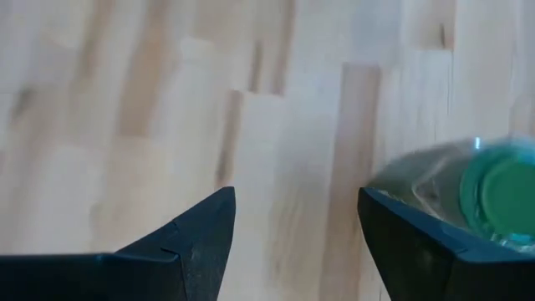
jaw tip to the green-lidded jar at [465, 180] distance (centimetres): 6.4
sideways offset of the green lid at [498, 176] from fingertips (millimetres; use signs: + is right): +72
